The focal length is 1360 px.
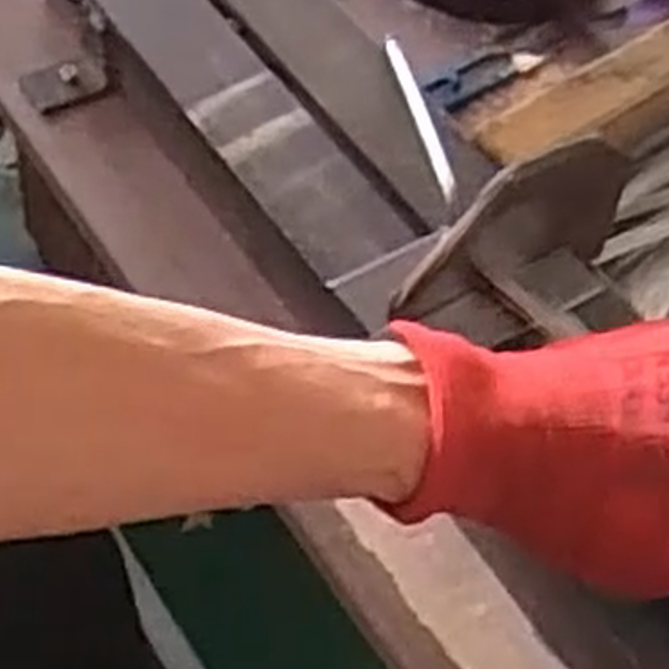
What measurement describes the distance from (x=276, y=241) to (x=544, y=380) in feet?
0.56

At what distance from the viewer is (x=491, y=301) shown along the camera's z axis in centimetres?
51.0

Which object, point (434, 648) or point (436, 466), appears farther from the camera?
point (434, 648)

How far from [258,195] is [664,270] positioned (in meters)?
0.17

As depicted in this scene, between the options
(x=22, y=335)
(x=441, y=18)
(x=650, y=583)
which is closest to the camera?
(x=22, y=335)

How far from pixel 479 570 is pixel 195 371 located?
0.582 feet

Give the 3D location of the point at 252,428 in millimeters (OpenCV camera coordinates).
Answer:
(-24, 28, 401)

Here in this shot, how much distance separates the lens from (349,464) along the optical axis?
0.41 metres

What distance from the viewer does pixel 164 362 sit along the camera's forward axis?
0.40 meters

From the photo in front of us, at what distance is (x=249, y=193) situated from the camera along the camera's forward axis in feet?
1.89

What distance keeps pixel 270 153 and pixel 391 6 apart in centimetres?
18.6

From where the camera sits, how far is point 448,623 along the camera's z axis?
0.51 metres

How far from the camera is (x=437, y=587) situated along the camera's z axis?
522 millimetres

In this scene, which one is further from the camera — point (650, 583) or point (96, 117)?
point (96, 117)

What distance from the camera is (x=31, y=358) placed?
0.38 m

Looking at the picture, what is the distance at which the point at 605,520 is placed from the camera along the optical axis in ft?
1.36

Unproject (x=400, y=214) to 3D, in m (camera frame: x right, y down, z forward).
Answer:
(0.027, -0.050, 0.568)

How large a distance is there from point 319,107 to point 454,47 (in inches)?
5.00

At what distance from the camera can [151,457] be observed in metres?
0.40

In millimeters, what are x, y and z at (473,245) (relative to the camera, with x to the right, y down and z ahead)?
(51, -33, 496)

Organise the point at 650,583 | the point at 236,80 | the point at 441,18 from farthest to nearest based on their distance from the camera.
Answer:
1. the point at 441,18
2. the point at 236,80
3. the point at 650,583

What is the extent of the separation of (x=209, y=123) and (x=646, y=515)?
28.0cm

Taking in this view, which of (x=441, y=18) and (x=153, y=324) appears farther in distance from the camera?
(x=441, y=18)
